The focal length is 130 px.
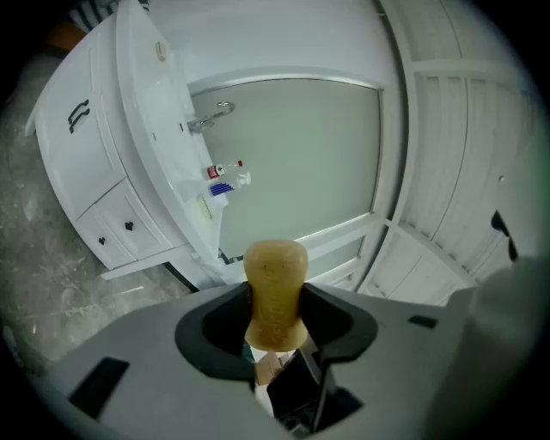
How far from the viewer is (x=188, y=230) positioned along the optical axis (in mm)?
356

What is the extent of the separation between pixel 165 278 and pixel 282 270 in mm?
1355

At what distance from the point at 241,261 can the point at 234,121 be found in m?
1.38

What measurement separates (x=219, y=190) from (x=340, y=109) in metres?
1.22

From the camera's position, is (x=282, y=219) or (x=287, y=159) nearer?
(x=287, y=159)

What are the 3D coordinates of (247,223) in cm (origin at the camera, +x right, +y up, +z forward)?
(-26.5, -4.2, 125.5)

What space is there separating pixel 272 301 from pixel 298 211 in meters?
1.29

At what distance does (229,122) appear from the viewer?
2.448 ft

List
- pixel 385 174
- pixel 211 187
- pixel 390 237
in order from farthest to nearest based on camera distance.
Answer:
1. pixel 390 237
2. pixel 385 174
3. pixel 211 187

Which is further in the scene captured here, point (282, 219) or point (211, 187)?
point (282, 219)

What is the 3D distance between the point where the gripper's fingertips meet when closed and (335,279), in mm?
2507

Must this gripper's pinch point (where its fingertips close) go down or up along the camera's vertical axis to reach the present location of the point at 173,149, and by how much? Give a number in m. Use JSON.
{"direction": "up", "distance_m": 0.327}

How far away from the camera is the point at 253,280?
0.09 m

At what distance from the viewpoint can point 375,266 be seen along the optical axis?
6.890ft

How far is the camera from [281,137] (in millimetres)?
903

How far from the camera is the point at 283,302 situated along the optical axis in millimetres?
81

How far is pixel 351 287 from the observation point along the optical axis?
9.270ft

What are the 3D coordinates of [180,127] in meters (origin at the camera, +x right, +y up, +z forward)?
(-0.448, 0.440, 0.460)

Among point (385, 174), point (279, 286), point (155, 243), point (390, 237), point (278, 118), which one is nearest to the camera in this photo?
point (279, 286)

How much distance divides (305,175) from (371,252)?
206.7 cm

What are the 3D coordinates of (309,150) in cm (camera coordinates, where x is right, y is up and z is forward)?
(29.9, 59.3, 101.9)

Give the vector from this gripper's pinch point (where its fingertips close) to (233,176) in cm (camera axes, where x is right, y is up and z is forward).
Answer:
(-23.9, 29.3, 57.2)

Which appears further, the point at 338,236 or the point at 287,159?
the point at 338,236

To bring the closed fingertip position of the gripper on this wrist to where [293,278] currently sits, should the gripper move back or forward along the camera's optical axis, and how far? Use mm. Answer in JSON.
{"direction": "back", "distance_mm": 26}

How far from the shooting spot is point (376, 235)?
1819 mm

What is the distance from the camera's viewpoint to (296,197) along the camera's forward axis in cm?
123.8

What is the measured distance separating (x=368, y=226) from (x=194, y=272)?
7.176ft
